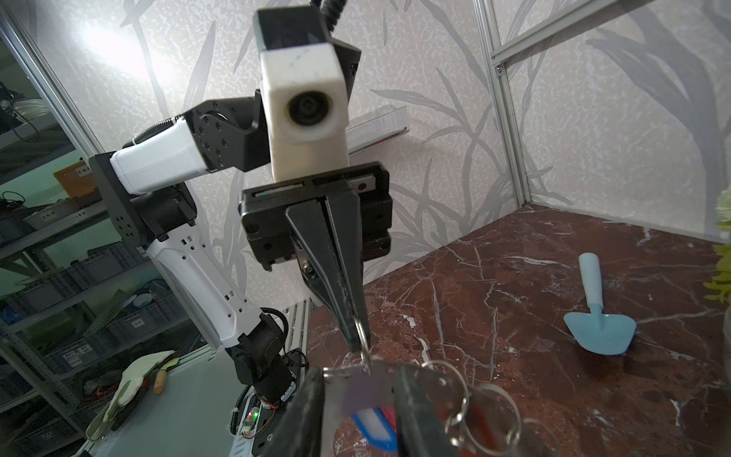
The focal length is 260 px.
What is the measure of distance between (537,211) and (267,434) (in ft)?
2.554

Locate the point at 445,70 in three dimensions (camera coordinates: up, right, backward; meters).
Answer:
(0.409, 0.246, -0.704)

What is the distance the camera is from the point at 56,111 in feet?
1.931

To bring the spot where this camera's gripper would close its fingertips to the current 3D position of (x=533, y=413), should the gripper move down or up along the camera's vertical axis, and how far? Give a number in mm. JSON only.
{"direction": "down", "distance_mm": 153}

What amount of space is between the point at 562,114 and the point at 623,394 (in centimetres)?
55.7

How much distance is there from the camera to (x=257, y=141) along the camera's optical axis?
233mm

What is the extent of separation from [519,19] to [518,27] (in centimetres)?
1.5

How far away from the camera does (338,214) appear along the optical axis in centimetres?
15.2

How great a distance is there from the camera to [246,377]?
1.408ft

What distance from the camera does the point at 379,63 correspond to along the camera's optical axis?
0.677 meters

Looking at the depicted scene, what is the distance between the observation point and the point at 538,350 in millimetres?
367

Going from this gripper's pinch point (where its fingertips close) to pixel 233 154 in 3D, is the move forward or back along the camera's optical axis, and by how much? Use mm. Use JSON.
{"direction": "forward", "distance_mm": 142}

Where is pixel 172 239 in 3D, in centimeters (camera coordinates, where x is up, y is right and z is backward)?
(-1.3, -27.2, -38.2)

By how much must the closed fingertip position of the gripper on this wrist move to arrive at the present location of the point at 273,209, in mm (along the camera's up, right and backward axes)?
(62, -48, -59)

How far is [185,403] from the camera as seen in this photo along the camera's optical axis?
592 mm

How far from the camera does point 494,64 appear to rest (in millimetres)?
688

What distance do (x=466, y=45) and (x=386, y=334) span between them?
0.728 meters

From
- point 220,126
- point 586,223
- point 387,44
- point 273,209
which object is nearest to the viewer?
point 273,209

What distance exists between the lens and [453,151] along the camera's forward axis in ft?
2.497

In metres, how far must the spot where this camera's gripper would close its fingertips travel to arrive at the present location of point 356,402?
0.019

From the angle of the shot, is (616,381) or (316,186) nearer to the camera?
(316,186)

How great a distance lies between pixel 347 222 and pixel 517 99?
2.554ft

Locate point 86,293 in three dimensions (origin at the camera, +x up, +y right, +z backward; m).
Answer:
(-0.412, -1.879, -1.790)

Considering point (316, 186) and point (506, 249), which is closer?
point (316, 186)

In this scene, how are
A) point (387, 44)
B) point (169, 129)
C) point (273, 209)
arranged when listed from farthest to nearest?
point (387, 44) → point (169, 129) → point (273, 209)

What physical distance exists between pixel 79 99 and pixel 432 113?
34.44 inches

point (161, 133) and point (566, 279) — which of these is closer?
point (161, 133)
